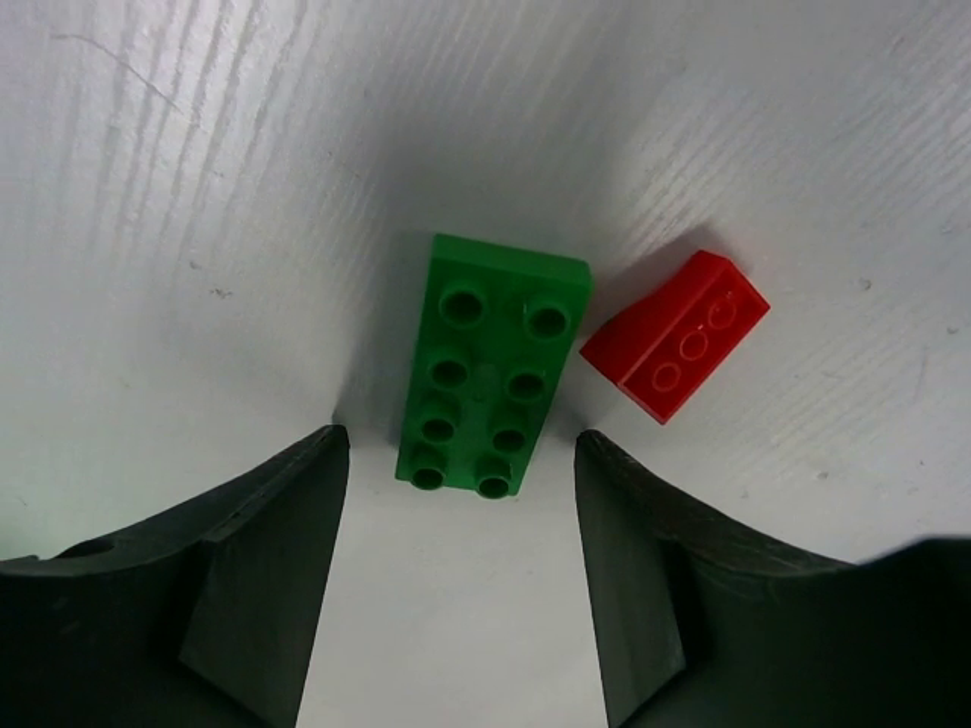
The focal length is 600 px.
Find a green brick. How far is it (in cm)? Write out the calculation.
Position in the image: (504, 307)
Edges: (414, 358), (555, 384)
Size in the image = √((555 - 414)² + (384 - 358)²) = 143 px
Actual size ≈ 3.0 cm
Depth = focal length × actual size / size in the image = 600 × 3.0 / 143 = 12.6 cm
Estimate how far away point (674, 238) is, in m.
0.115
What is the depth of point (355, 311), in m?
0.127
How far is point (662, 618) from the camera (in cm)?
7.7
